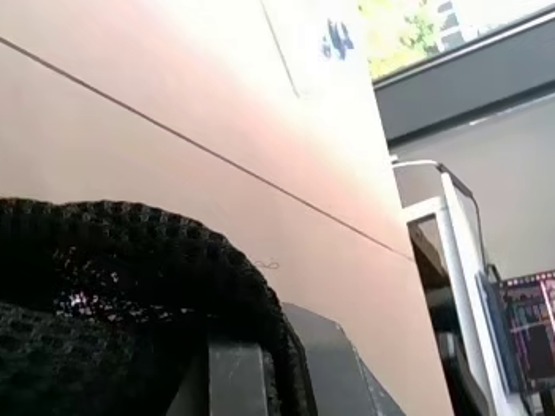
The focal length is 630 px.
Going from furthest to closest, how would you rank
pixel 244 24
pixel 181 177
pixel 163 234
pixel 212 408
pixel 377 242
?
pixel 377 242, pixel 244 24, pixel 181 177, pixel 163 234, pixel 212 408

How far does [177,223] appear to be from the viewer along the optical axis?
0.091 meters

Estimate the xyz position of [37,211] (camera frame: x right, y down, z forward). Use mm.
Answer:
(-36, 0, 92)

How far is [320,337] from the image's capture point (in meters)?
0.079

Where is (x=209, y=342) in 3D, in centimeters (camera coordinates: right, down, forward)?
(-0.8, 1.7, 7.7)

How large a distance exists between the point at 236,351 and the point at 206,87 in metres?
0.287

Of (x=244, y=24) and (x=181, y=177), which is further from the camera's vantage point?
(x=244, y=24)

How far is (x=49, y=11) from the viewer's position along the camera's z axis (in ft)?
0.767

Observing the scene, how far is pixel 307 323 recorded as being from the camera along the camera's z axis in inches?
3.23

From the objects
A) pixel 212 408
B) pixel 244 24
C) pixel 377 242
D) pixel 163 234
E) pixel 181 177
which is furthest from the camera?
pixel 377 242

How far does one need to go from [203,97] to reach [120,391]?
0.899 feet

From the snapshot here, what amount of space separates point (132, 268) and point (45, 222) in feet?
0.050

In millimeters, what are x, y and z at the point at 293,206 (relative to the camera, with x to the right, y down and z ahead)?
(10, 0, 417)

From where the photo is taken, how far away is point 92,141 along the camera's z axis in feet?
0.760

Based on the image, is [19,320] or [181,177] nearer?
[19,320]

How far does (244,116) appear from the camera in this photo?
386 millimetres

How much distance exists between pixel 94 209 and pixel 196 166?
0.215 meters

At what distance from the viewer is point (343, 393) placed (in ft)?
0.229

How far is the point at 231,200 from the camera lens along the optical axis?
0.330 metres

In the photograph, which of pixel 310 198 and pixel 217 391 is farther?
pixel 310 198

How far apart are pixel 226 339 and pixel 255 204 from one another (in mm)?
280

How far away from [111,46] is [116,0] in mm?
30

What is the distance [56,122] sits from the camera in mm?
215
